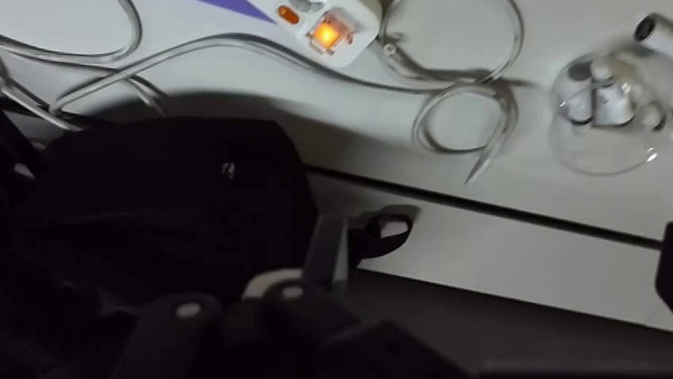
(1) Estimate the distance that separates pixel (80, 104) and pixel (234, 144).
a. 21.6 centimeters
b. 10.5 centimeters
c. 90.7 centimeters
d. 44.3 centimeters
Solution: a
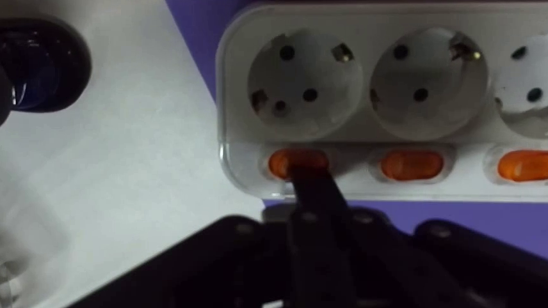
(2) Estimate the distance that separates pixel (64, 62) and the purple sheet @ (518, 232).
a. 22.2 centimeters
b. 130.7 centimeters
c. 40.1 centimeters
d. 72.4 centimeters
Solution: a
